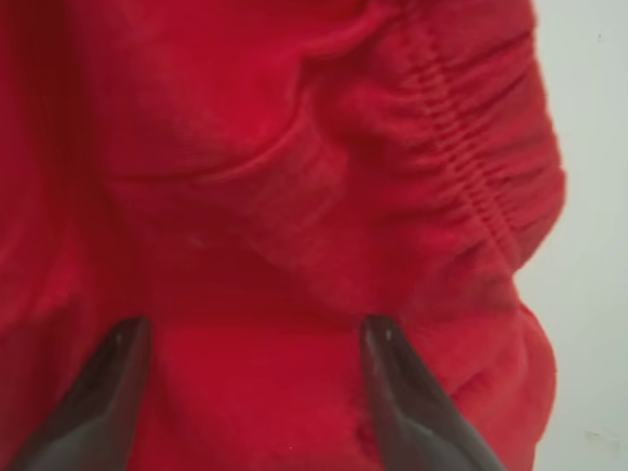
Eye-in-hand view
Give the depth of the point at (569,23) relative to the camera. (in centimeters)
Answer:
43.6 cm
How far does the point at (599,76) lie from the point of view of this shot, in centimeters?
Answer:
43.1 cm
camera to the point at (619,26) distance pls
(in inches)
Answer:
16.3 in
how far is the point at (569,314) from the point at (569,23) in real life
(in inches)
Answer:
9.5 in
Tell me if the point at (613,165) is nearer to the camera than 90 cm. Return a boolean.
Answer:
true
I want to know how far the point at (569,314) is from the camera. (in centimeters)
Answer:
49.2 cm
